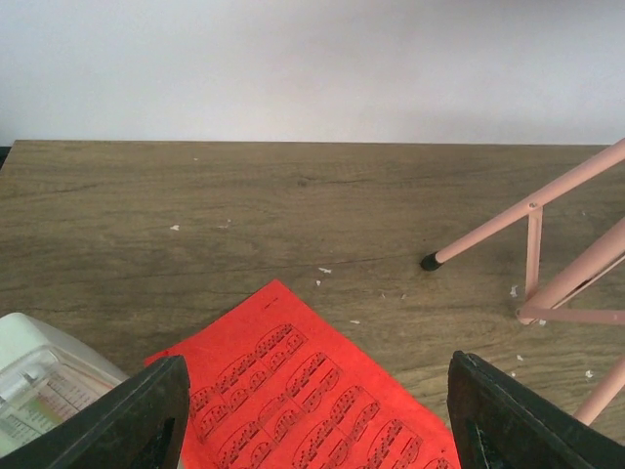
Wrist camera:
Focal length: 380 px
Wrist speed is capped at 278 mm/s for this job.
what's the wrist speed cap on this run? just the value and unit 278 mm/s
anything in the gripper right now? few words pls No, nothing held
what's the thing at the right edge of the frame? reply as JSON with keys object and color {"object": "tripod-like stand legs", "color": "pink"}
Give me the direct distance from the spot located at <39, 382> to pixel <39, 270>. 0.294 m.
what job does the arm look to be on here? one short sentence It's not clear yet, but the open gripper is over a table with a few items on it, maybe about to pick one up.
